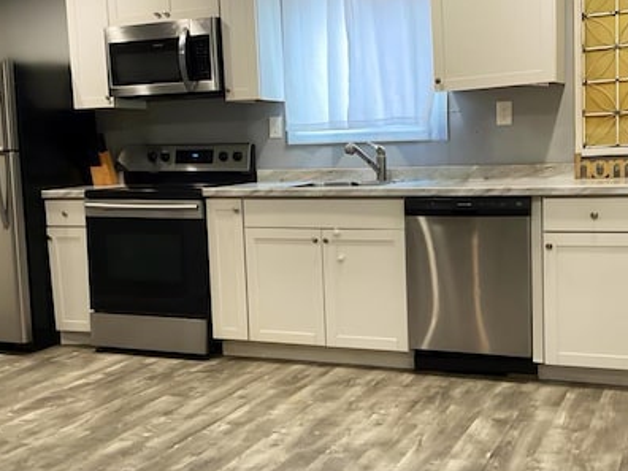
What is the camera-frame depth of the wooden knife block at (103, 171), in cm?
513.3
